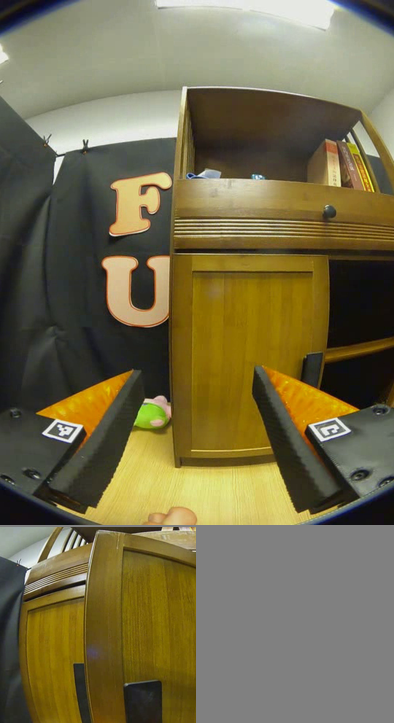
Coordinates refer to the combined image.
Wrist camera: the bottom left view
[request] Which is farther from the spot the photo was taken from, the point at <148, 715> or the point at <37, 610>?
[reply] point at <37, 610>
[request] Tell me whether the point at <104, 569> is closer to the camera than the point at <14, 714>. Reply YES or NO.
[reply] YES
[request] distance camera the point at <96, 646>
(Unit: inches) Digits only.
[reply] 6.1
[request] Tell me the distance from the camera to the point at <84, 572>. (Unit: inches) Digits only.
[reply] 15.1
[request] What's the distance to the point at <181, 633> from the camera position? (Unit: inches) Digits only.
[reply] 7.0
